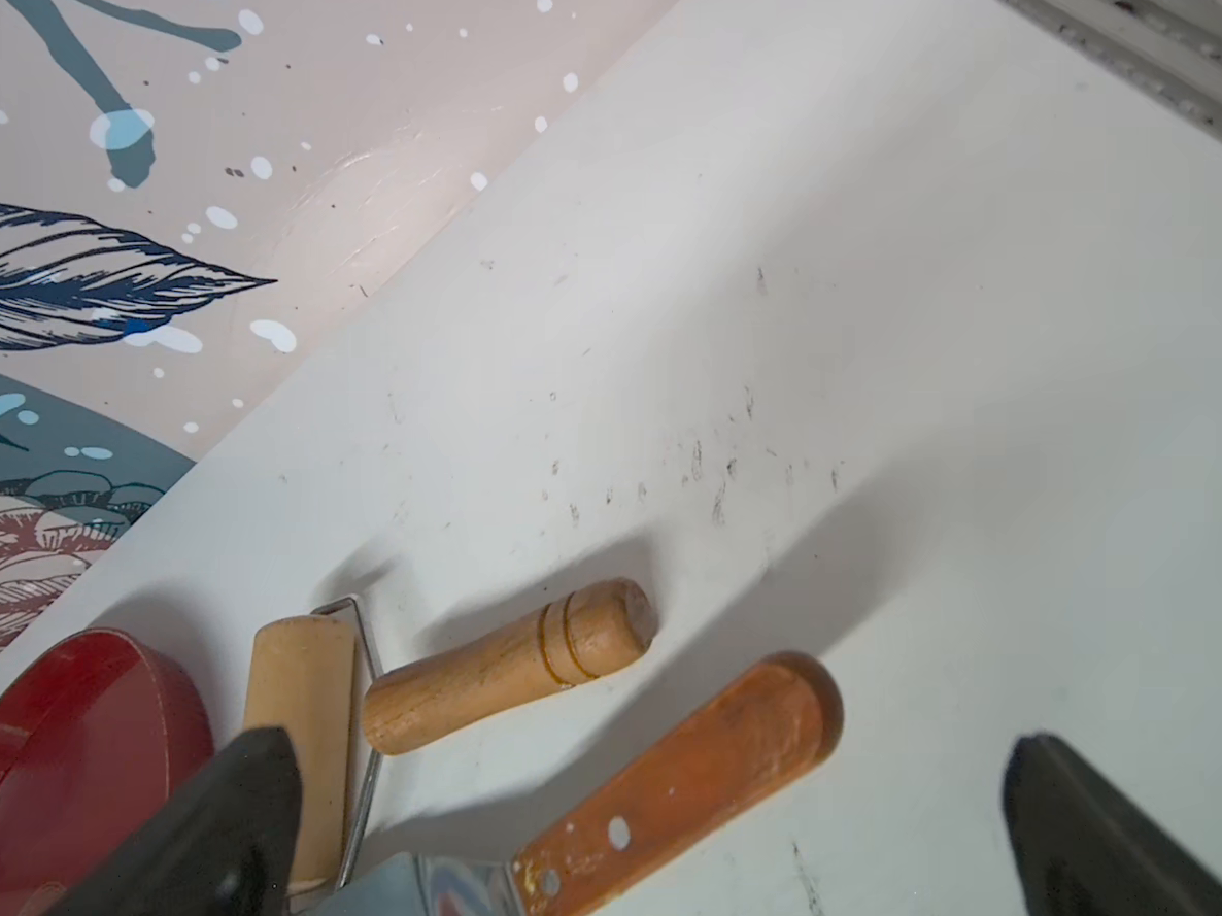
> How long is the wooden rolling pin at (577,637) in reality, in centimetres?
11.7 cm
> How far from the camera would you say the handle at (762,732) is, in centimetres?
17.3 cm
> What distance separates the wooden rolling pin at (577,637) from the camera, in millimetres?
231 mm
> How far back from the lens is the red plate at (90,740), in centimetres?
40.2 cm
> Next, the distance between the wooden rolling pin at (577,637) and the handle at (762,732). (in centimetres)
8.0 cm
